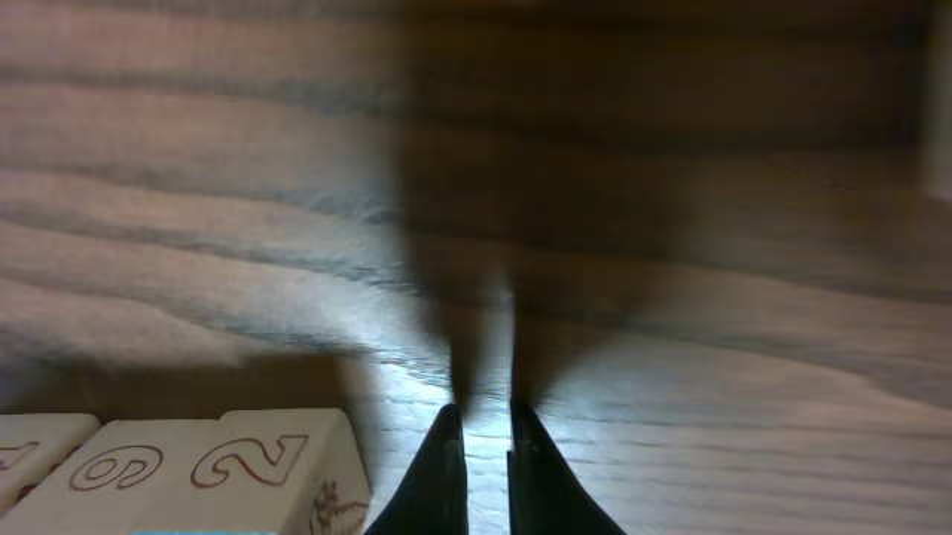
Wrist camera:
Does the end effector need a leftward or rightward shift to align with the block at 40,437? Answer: left
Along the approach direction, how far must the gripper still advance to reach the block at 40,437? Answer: 0.007 m
